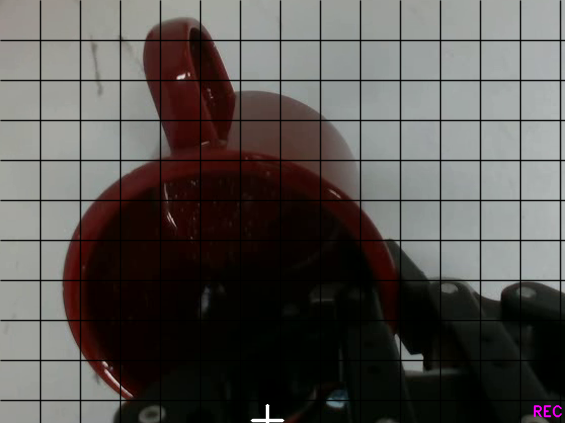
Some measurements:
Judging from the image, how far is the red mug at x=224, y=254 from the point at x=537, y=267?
0.129 m
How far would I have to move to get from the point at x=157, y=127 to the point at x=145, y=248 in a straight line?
0.097 m
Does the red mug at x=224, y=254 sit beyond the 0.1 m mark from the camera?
yep
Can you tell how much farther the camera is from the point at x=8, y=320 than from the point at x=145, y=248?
0.104 m
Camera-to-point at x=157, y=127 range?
0.290 m
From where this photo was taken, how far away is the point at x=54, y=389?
0.310 m
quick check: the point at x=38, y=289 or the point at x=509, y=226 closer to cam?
the point at x=509, y=226
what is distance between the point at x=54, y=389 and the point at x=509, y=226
0.231 m
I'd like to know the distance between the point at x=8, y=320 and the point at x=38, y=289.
0.024 m
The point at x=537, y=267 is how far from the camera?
0.254 m
